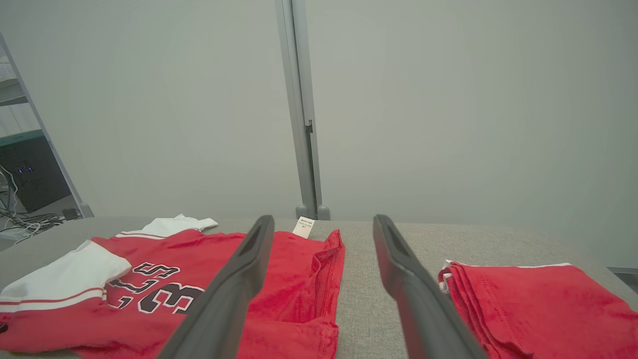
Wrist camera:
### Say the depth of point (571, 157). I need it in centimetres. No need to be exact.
Roughly 57 cm.

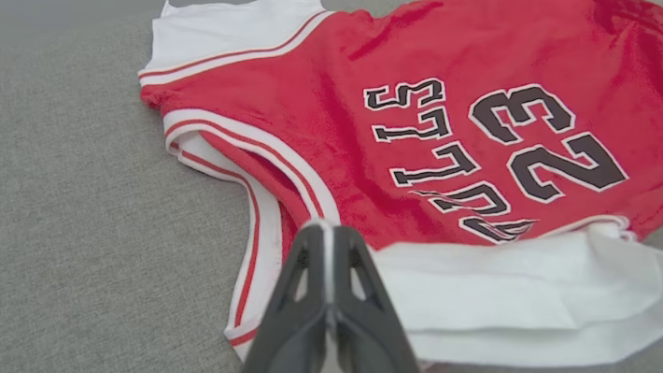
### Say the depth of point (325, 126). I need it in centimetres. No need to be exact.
Roughly 30 cm.

